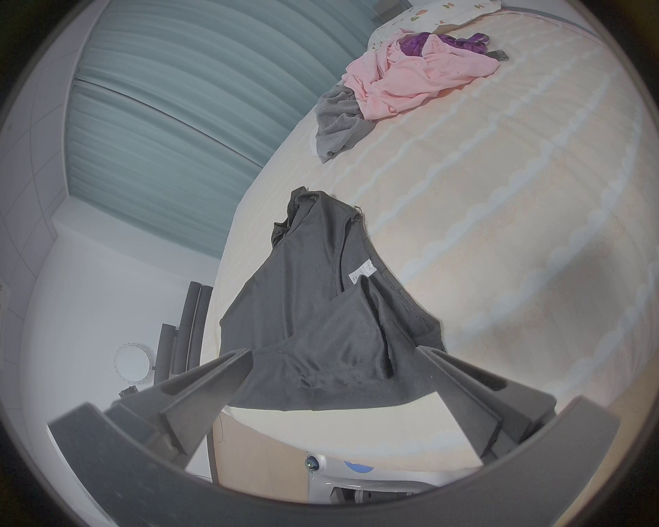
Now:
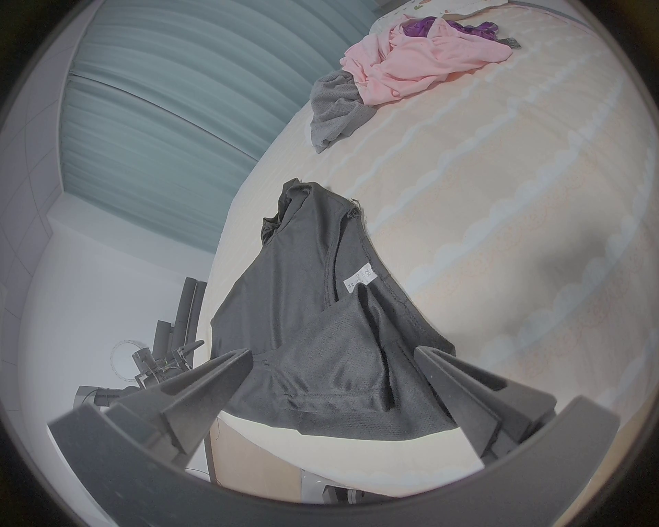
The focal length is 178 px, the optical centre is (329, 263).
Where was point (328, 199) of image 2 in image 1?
[333, 205]
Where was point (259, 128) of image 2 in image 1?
[263, 135]
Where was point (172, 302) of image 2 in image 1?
[176, 306]
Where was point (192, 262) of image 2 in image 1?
[196, 267]
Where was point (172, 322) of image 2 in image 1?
[177, 325]
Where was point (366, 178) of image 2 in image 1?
[367, 187]
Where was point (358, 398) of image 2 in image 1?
[363, 371]
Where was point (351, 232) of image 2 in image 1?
[355, 234]
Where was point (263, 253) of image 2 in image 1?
[273, 255]
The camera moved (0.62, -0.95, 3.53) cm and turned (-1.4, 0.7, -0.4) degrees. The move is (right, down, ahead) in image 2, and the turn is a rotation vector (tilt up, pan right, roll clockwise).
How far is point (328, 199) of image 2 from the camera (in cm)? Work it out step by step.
In image 1: (333, 205)
Lens distortion: small
Corrected for the turn = (333, 205) rotated by (1.4, -0.7, 0.4) degrees = (331, 200)
Parallax in x = 331 - 328 = 3 px, too small to triangulate
Depth by eye ≈ 24.4 cm
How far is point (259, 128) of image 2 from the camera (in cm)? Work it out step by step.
In image 1: (263, 135)
Lens distortion: too large to triangulate
Depth by eye ≈ 116.8 cm
